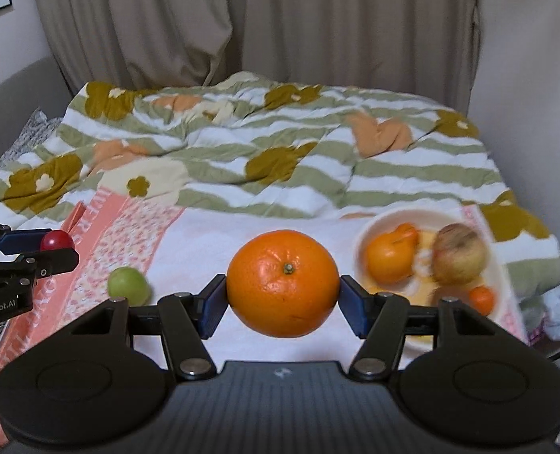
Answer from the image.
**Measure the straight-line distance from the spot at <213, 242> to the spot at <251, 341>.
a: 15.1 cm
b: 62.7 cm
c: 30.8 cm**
a: 15.1 cm

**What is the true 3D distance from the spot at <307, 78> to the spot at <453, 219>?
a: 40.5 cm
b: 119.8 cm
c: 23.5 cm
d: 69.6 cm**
b: 119.8 cm

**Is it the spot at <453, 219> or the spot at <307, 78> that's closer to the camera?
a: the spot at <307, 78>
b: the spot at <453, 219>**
b: the spot at <453, 219>

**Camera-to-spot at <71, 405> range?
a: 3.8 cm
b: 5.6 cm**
a: 3.8 cm

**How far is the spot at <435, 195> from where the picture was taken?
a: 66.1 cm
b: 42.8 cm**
a: 66.1 cm

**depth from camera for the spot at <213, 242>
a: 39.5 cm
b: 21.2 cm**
a: 39.5 cm

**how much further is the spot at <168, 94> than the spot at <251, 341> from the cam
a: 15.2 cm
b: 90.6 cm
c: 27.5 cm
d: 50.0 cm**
b: 90.6 cm

